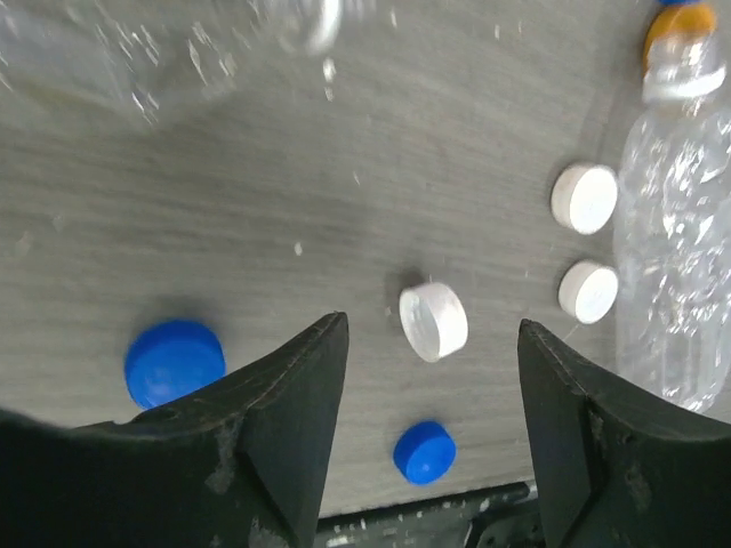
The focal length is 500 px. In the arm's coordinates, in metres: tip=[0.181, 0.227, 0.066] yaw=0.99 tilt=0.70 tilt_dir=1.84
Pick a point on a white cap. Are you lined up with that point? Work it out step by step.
White cap: at (432, 311)
Where the gripper would land if lowered vertically: (360, 270)
Offset right in the picture ≈ 0.022 m
Offset up in the picture ≈ -0.015 m
Picture right, in the arm's axes = (cos(yaw), sin(yaw)) = (cos(0.99), sin(0.99)) = (0.549, 0.836)
Picture up, in the arm's axes = (-sin(yaw), cos(yaw)) = (-0.836, 0.549)
Move = offset right * picture right + offset up * picture up = 0.022 * (0.549, 0.836) + (-0.015) * (-0.836, 0.549) = (0.025, 0.010) m
Target = tip + move = (0.181, 0.227) + (0.025, 0.010) = (0.206, 0.237) m
Length of the move = sqrt(0.025^2 + 0.010^2) = 0.027 m
Lined up (within 0.02 m)? 0.027 >= 0.02, so no
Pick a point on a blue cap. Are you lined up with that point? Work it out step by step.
Blue cap: at (173, 360)
Where the gripper would land if lowered vertically: (360, 270)
Offset right in the picture ≈ -0.071 m
Offset up in the picture ≈ -0.014 m
Picture right, in the arm's axes = (cos(yaw), sin(yaw)) = (cos(0.99), sin(0.99)) = (0.549, 0.836)
Picture up, in the arm's axes = (-sin(yaw), cos(yaw)) = (-0.836, 0.549)
Move = offset right * picture right + offset up * picture up = -0.071 * (0.549, 0.836) + (-0.014) * (-0.836, 0.549) = (-0.027, -0.067) m
Target = tip + move = (0.181, 0.227) + (-0.027, -0.067) = (0.154, 0.160) m
Length of the move = sqrt((-0.027)^2 + (-0.067)^2) = 0.072 m
Lined up (within 0.02 m)? 0.072 >= 0.02, so no
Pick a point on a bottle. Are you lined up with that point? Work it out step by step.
Bottle: at (684, 208)
Where the gripper would land if lowered vertically: (360, 270)
Offset right in the picture ≈ 0.139 m
Offset up in the picture ≈ 0.017 m
Picture right, in the arm's axes = (cos(yaw), sin(yaw)) = (cos(0.99), sin(0.99)) = (0.549, 0.836)
Picture up, in the arm's axes = (-sin(yaw), cos(yaw)) = (-0.836, 0.549)
Move = offset right * picture right + offset up * picture up = 0.139 * (0.549, 0.836) + 0.017 * (-0.836, 0.549) = (0.062, 0.126) m
Target = tip + move = (0.181, 0.227) + (0.062, 0.126) = (0.243, 0.353) m
Length of the move = sqrt(0.062^2 + 0.126^2) = 0.140 m
Lined up (within 0.02 m)? 0.140 >= 0.02, so no
